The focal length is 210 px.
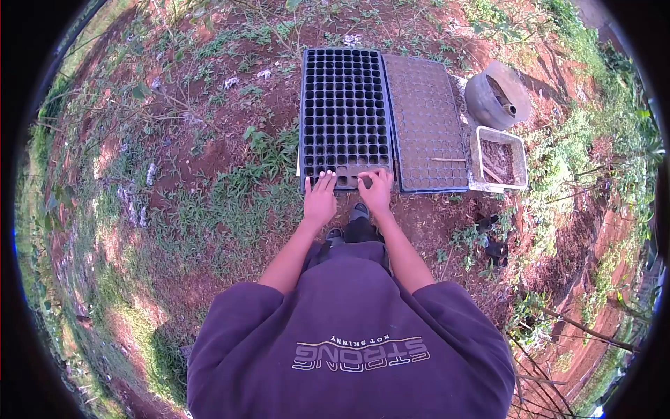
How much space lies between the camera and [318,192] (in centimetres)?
55.7

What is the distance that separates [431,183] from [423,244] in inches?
34.15

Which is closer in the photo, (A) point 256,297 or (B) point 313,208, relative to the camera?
(A) point 256,297

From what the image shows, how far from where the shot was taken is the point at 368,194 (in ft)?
1.79

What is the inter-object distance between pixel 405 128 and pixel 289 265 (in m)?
0.54

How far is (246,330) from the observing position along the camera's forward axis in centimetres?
22.1

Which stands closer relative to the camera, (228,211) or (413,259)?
(413,259)

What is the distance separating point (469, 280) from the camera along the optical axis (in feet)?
4.57

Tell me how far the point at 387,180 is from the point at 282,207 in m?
0.97

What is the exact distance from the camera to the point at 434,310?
27.6 centimetres

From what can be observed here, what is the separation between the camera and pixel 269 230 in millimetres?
1377

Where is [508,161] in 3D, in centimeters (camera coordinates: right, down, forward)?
(71.5, -21.4, 70.7)

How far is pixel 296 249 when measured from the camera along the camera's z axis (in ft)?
1.44

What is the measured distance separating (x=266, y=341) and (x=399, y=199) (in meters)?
1.33

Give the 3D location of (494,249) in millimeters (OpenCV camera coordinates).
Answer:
(1111, 283, 1266)

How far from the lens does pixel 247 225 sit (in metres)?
1.37

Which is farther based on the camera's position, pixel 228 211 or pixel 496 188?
pixel 228 211

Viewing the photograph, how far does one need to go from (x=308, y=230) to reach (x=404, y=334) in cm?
32.5

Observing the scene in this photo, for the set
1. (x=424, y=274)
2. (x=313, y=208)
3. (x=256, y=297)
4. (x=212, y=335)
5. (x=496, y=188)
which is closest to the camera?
(x=212, y=335)

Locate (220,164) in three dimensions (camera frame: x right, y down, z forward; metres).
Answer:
(-0.870, -0.331, 1.311)

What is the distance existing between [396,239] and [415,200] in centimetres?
106.2

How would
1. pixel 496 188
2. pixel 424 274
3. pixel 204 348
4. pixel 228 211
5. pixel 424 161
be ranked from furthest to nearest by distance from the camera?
pixel 228 211
pixel 496 188
pixel 424 161
pixel 424 274
pixel 204 348

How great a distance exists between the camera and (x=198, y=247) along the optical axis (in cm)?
136.3
